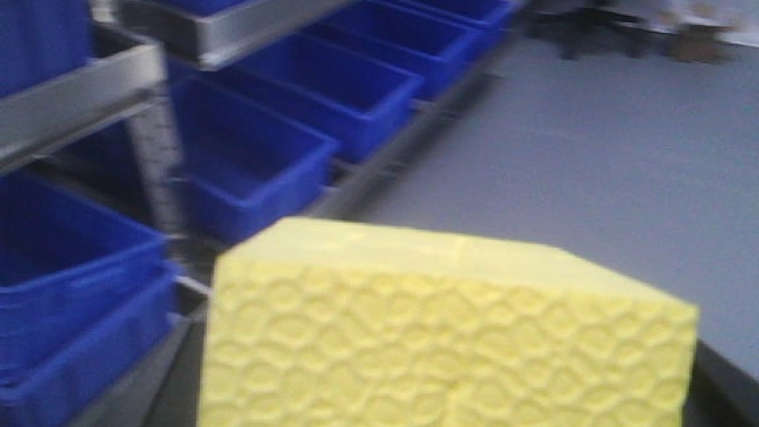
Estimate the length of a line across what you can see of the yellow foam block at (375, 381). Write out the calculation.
Physical size: about 6.2 cm
Opposite edges: (203, 366), (682, 410)
Size in pixels = sqrt((682 - 203)^2 + (410 - 366)^2) = 481 px
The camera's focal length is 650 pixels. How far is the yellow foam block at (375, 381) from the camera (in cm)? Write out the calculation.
Depth = focal length * physical size / size in pixels = 650 * 6.2 / 481 = 8.4 cm
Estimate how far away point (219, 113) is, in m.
1.78
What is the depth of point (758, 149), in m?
2.42
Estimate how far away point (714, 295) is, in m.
1.71
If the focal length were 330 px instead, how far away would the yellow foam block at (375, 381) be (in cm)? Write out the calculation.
Depth = focal length * physical size / size in pixels = 330 * 6.2 / 481 = 4.3 cm
